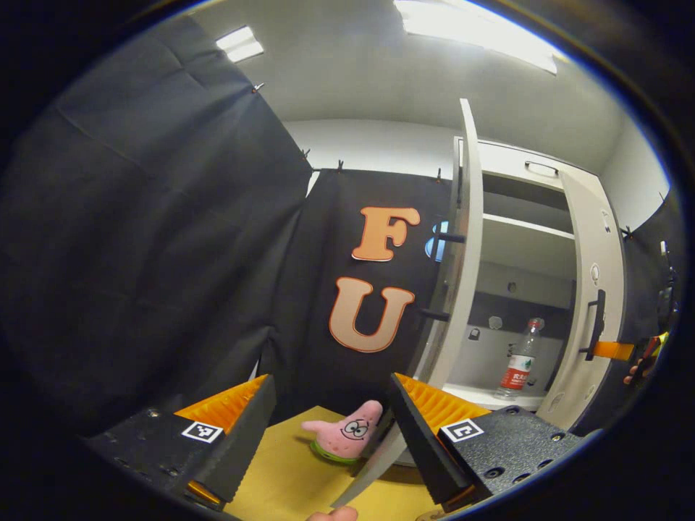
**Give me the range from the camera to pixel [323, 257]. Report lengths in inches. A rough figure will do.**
38 inches

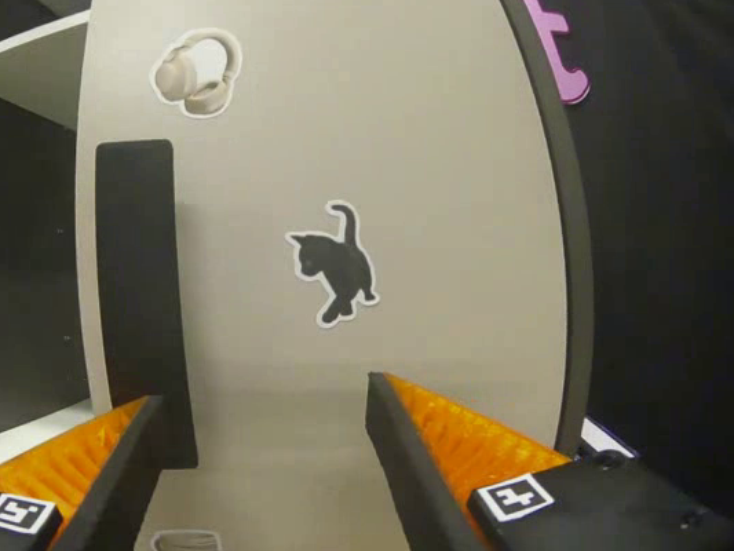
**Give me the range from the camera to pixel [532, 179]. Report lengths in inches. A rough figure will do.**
9 inches

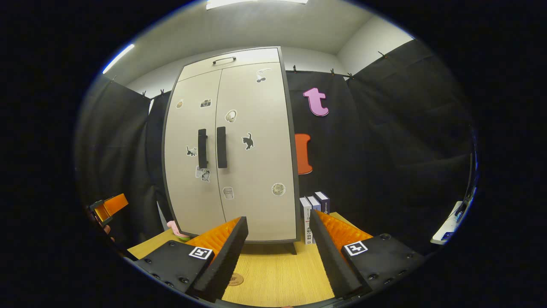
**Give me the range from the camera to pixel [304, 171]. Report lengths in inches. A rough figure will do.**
39 inches

